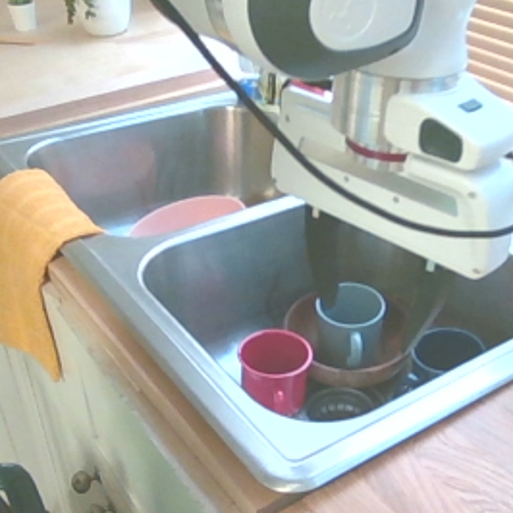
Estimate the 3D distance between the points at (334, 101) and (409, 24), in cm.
9.4
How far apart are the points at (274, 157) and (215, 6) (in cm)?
18.1
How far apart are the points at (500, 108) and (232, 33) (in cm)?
17.2
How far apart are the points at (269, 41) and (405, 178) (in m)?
0.15
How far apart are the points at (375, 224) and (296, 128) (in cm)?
9.1
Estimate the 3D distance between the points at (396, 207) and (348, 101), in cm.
8.1
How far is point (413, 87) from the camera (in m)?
0.46
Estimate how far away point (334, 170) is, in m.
0.54
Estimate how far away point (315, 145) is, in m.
0.55
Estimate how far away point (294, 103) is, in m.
0.55
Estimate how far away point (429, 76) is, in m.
0.46
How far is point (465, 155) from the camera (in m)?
0.45
